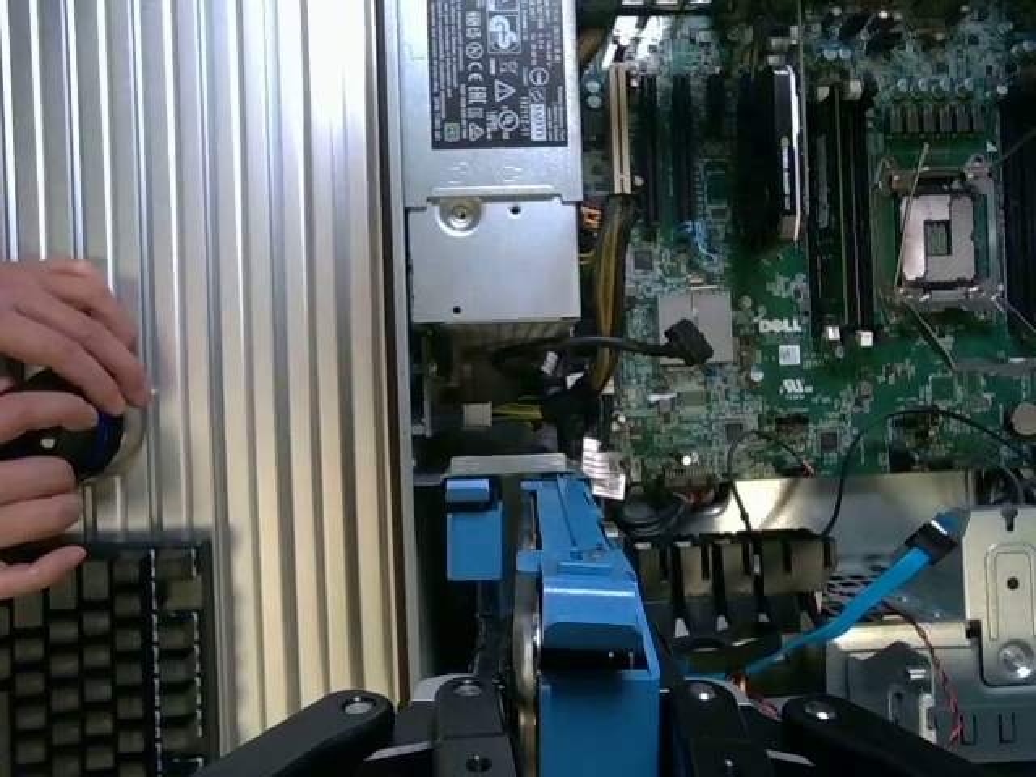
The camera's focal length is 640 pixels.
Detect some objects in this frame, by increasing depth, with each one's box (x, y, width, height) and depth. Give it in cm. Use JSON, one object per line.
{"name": "silver power supply", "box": [400, 0, 183, 342], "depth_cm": 23.5}
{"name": "black power cable", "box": [492, 335, 186, 31], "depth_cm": 29.6}
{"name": "black keyboard", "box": [0, 544, 219, 233], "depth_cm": 36.0}
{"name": "green motherboard", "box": [612, 3, 424, 481], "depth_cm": 38.8}
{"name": "silver CPU socket", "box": [884, 160, 118, 154], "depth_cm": 39.0}

